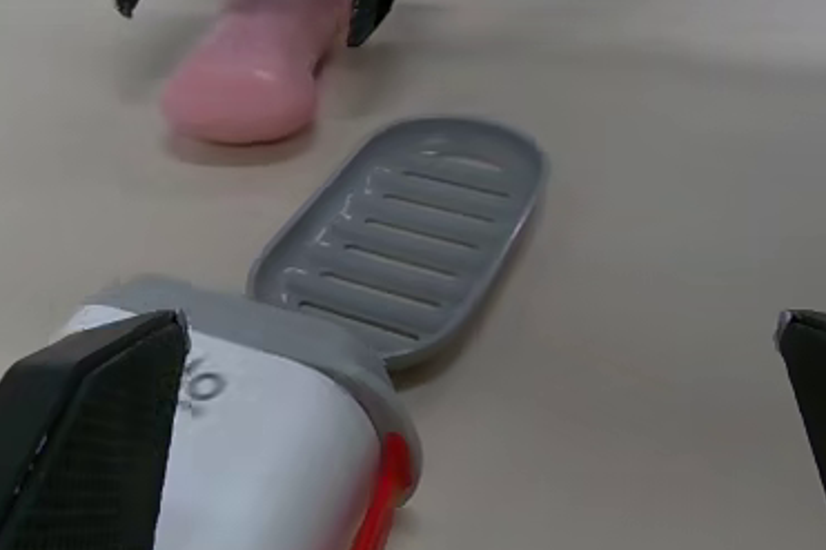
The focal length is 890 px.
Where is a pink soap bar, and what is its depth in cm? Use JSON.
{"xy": [243, 87], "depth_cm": 25.2}
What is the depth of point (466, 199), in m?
0.23
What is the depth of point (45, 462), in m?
0.07
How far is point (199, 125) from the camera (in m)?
0.26
